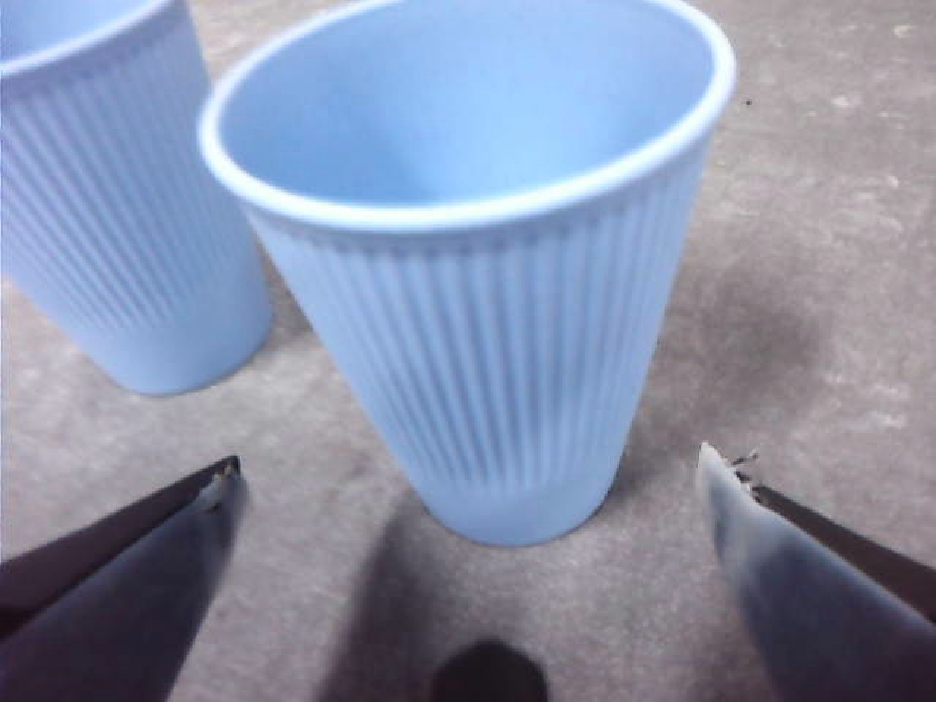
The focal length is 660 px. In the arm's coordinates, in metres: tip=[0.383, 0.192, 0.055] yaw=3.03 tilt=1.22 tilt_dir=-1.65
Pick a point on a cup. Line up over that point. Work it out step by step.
Cup: at (462, 176)
Where the gripper would land: (479, 476)
Gap right in the image ≈ -0.002 m
Gap up in the image ≈ 0.059 m
Image right, in the arm's axes = (cos(yaw), sin(yaw)) = (cos(3.03), sin(3.03)) = (-0.994, 0.111)
Image up, in the arm's axes = (-sin(yaw), cos(yaw)) = (-0.111, -0.994)
Move = gap right × image right + gap up × image up = -0.002 × (-0.994, 0.111) + 0.059 × (-0.111, -0.994) = (-0.005, -0.059) m
New position = tip + move = (0.383, 0.192) + (-0.005, -0.059) = (0.378, 0.133) m
Distance to move = √((-0.005)² + (-0.059)²) = 0.059 m
Lined up to begin with (within 0.02 m)? 0.059 ≥ 0.02, so no
